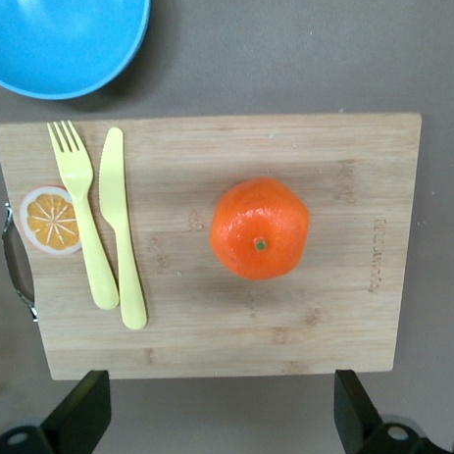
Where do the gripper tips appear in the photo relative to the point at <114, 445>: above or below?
Above.

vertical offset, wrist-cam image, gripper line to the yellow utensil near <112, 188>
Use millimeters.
86 mm up.

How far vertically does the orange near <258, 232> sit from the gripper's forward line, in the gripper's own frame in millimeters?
55 mm up.

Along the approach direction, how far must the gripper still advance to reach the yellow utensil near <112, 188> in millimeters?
Approximately 144 mm.

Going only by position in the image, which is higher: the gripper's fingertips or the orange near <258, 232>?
The orange near <258, 232>.

